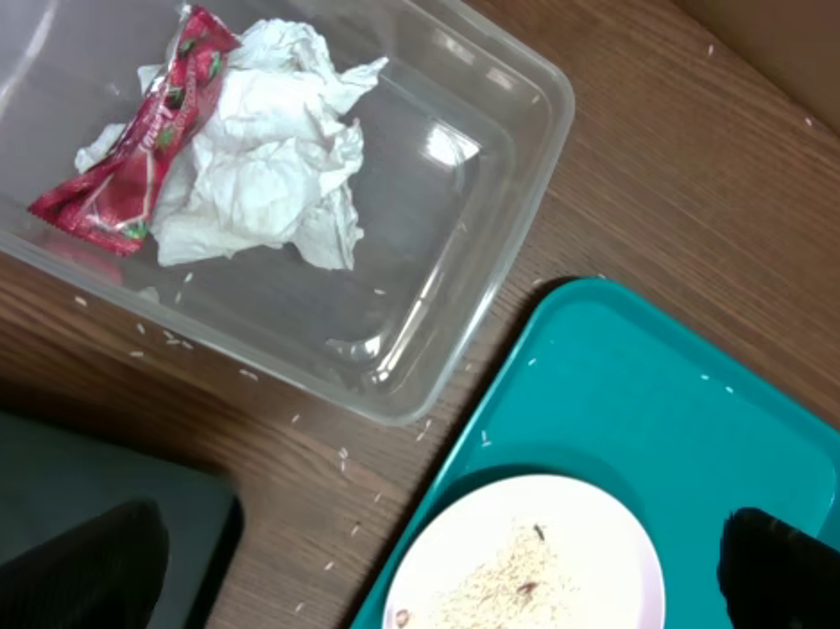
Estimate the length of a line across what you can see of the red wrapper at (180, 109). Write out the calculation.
Actual span ≈ 13.0 cm
Edges: (77, 236), (238, 38)
Apparent span = √((238 − 77)² + (236 − 38)²) = 255 px
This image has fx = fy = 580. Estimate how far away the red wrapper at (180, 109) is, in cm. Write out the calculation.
Depth = focal length × actual span ÷ apparent span = 580 × 13.0 ÷ 255 = 29.6 cm
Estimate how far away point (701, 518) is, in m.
0.41
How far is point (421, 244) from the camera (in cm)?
36.2
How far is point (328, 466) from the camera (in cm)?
35.5
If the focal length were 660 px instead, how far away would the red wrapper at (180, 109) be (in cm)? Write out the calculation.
Depth = focal length × actual span ÷ apparent span = 660 × 13.0 ÷ 255 = 33.6 cm
